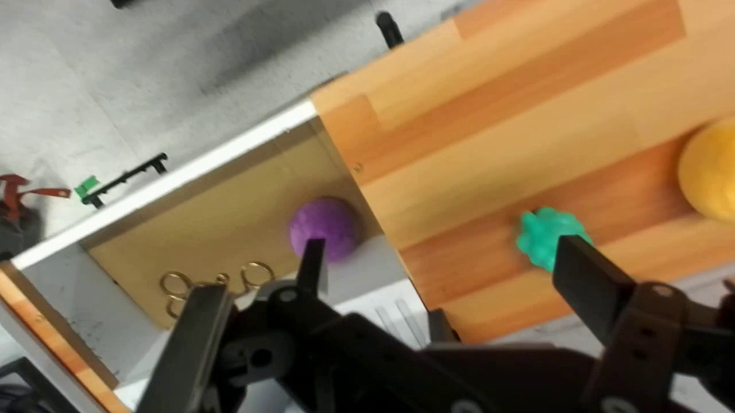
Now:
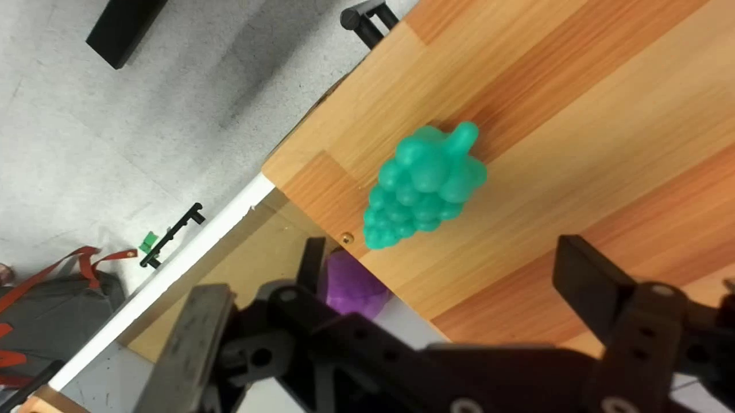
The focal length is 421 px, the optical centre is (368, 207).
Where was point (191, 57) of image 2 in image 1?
[193, 20]
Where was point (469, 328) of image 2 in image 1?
[427, 263]
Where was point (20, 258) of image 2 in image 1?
out of view
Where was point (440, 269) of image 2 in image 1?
[419, 209]
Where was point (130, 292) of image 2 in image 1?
[48, 234]
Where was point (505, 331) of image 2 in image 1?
[452, 270]
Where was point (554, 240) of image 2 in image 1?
[504, 201]
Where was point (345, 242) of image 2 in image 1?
[356, 170]
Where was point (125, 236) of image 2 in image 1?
[63, 173]
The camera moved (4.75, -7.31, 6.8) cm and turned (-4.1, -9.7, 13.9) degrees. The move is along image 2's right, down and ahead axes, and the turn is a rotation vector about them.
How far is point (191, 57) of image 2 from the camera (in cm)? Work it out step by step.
Match in image 1: (193, 20)
Lens distortion: small
Without the rotation = (193, 20) rotated by (4.1, 9.7, -13.9) degrees = (226, 34)
Shift in x = 226 - 191 = 35 px
Pixels from centre = 226 - 368 = -142 px
Depth = (focal length × move right - pixels from centre × move ahead) / shift = (421 × 4.75 - (-142) × 6.8) / 35 = (1999.75 - (-965.6)) / 35 = 2965.35 / 35 = 84.7 cm
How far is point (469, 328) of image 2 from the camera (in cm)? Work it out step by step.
Match in image 1: (427, 263)
Lens distortion: small
Without the rotation = (427, 263) rotated by (4.1, 9.7, -13.9) degrees = (510, 209)
Shift in y = 209 - 328 = -119 px
Pixels from centre = 209 - 207 = 2 px
Depth = (focal length × move down - pixels from centre × move ahead) / shift = (421 × (-7.31) - 2 × 6.8) / (-119) = (-3077.51 - 13.6) / (-119) = -3091.11 / (-119) = 26.0 cm
